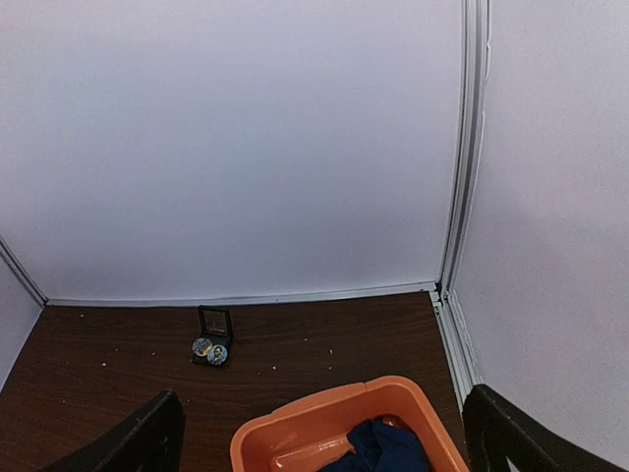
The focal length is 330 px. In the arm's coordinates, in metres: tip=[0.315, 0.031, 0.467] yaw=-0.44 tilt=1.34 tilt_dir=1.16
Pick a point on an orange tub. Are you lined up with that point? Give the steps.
Orange tub: pixel (300, 438)
Where the gripper would land if lowered straight down: below the image
Error right in the image ≈ -0.085 m
Error up in the image ≈ 0.128 m
Image right, in the arm's axes = (cos(yaw), sin(yaw)) = (cos(-0.44), sin(-0.44)) = (0.905, -0.426)
Image up, in the arm's axes = (-sin(yaw), cos(yaw)) = (0.426, 0.905)
Move = error right × image right + error up × image up = -0.085 × (0.905, -0.426) + 0.128 × (0.426, 0.905) = (-0.022, 0.152) m
New position = tip + move = (0.315, 0.031) + (-0.022, 0.152) = (0.293, 0.183) m
Length of the move = √((-0.022)² + 0.152²) = 0.154 m
Lined up (within 0.02 m)? 0.154 ≥ 0.02, so no
